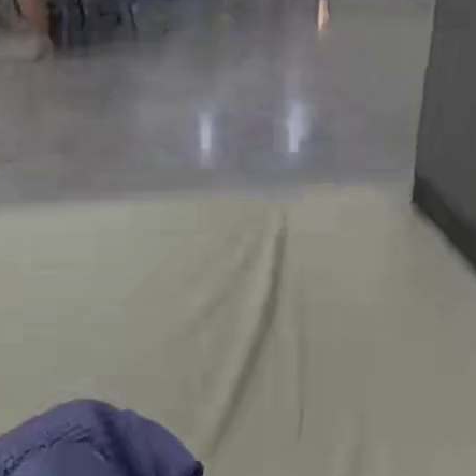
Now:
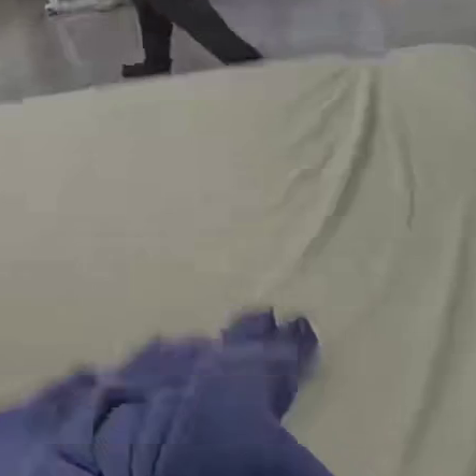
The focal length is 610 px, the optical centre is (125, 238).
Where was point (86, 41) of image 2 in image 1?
[5, 91]
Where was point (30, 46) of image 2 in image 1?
out of view
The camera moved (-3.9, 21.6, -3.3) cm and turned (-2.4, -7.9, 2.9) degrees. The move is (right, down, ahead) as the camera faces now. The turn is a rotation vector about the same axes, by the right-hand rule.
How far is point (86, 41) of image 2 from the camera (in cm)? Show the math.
Same point in image 1: (5, 91)
Lens distortion: too large to triangulate
Depth by eye ~ 344.8 cm
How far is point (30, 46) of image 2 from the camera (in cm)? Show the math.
Same point in image 1: out of view, so can't triangulate
Depth by eye ~ 356.4 cm
